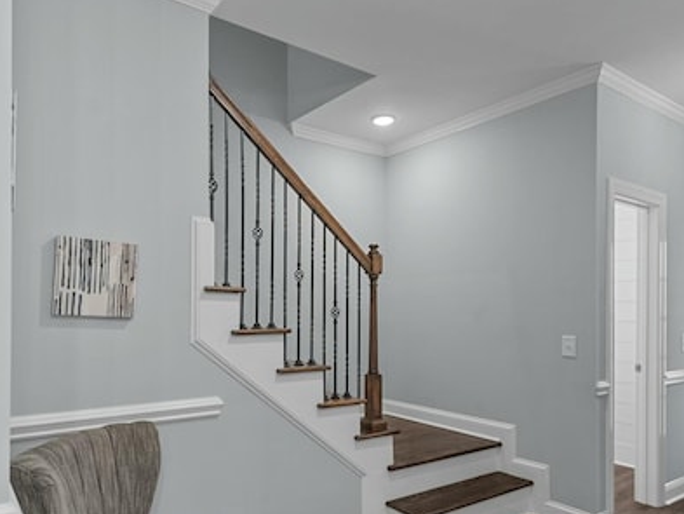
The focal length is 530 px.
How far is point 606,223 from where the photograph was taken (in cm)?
328

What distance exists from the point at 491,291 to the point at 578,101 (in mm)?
1313

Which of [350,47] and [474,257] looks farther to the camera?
[474,257]

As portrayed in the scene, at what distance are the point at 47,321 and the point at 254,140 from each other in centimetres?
126

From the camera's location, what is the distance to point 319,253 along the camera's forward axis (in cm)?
430

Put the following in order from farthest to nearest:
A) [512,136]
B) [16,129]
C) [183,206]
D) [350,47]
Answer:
1. [512,136]
2. [350,47]
3. [183,206]
4. [16,129]

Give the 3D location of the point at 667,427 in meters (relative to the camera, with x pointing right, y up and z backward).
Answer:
(2.27, -1.21, -3.76)

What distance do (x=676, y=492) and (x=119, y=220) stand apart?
415cm

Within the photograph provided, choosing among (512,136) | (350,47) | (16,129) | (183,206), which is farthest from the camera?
(512,136)

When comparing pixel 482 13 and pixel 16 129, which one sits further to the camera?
pixel 482 13

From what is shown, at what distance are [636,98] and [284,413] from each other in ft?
9.93

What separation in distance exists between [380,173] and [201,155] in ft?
8.49

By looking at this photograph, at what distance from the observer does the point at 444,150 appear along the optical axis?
425cm

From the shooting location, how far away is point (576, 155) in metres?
3.34

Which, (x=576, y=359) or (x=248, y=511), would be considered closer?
(x=248, y=511)

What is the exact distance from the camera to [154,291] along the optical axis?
2194 millimetres

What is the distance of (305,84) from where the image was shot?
3969 millimetres

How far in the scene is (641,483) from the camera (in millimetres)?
3726

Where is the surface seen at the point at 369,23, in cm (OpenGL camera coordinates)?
(13, 117, -276)

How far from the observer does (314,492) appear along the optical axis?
2.64 m

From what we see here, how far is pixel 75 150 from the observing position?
2.06m

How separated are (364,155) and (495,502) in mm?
2902

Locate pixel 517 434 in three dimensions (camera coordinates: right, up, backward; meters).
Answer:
(1.17, -1.20, -3.54)
